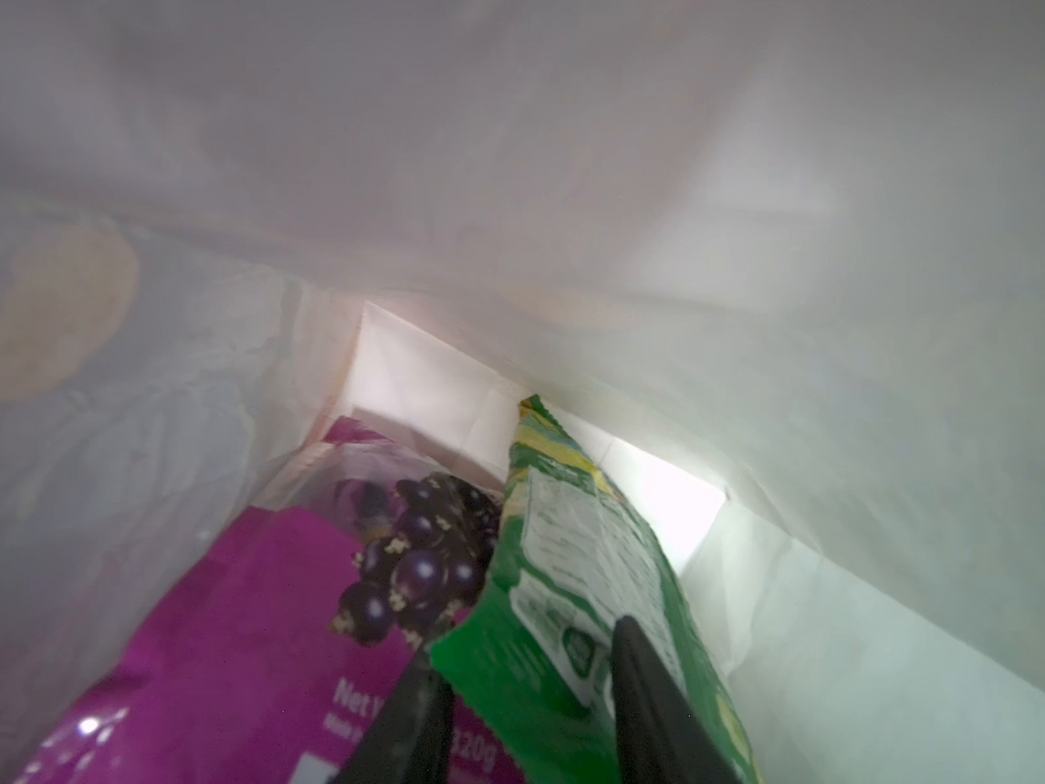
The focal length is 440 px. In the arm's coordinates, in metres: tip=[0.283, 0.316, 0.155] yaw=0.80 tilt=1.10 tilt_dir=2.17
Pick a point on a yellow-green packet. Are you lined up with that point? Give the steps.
Yellow-green packet: at (563, 557)
Spot straight below the gripper: (537, 638)
Offset right in the picture ≈ 0.008 m
Offset up in the picture ≈ 0.018 m
Picture right, in the arm's axes = (cos(yaw), sin(yaw)) = (cos(0.80), sin(0.80)) = (0.697, 0.717)
Picture up, in the arm's axes = (-sin(yaw), cos(yaw)) = (-0.717, 0.697)
Move = offset right · picture right + offset up · picture up = 0.008 · (0.697, 0.717) + 0.018 · (-0.717, 0.697) = (-0.007, 0.018) m
New position = tip + move = (0.283, 0.316) + (-0.007, 0.018) = (0.276, 0.334) m
Length of the move = √((-0.007)² + 0.018²) = 0.019 m
Lined up (within 0.02 m)? 0.019 < 0.02, so yes
